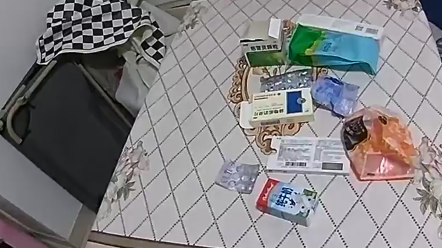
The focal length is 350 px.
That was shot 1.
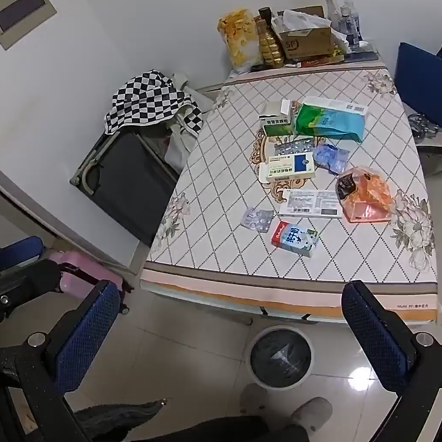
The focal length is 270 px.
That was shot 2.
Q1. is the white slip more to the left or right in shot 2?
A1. Right

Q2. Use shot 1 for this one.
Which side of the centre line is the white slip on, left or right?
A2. Right

